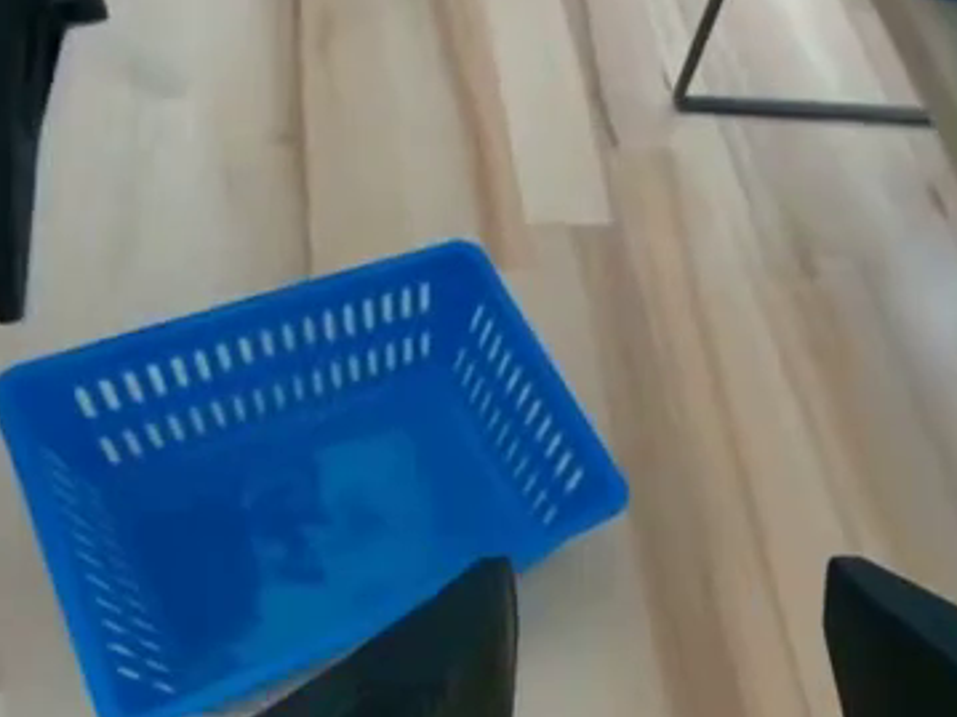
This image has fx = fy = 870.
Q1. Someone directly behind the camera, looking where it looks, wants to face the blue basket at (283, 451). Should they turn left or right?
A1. left

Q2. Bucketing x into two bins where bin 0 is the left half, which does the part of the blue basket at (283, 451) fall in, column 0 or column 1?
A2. column 0

